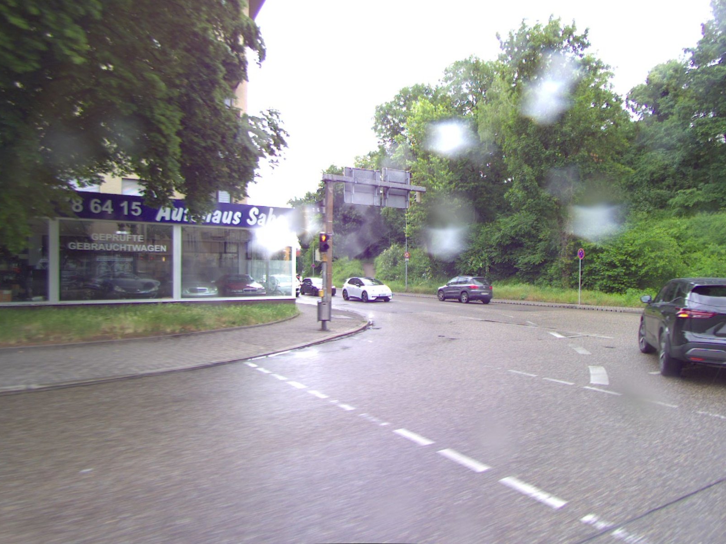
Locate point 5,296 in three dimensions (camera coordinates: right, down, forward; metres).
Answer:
(-12.04, 0.80, 15.22)

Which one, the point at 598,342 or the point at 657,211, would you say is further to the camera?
the point at 657,211

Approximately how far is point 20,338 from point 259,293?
1072 cm

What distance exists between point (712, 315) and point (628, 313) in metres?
13.8

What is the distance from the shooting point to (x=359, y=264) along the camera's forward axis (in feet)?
202

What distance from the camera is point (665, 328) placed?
21.7 feet

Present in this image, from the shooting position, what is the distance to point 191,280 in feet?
59.2

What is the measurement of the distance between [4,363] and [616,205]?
42.9 m

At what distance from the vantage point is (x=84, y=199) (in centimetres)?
1617

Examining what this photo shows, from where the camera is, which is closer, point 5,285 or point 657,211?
point 5,285

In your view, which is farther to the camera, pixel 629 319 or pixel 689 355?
pixel 629 319

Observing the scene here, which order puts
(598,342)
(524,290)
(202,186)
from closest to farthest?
(598,342) → (202,186) → (524,290)

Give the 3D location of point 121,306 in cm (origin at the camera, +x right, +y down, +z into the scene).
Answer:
(-735, 102, 1370)

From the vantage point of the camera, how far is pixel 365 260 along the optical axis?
68515 mm

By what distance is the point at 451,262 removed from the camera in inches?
1639

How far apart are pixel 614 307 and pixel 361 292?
46.4 ft

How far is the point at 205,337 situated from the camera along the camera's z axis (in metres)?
10.4

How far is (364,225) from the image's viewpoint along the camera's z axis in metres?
67.4

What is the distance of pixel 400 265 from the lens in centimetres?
4954

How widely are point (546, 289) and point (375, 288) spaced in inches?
482

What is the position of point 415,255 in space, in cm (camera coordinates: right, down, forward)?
(583, -172, 4968)

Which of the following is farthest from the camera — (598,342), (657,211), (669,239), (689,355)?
(657,211)

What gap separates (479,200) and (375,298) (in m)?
20.5
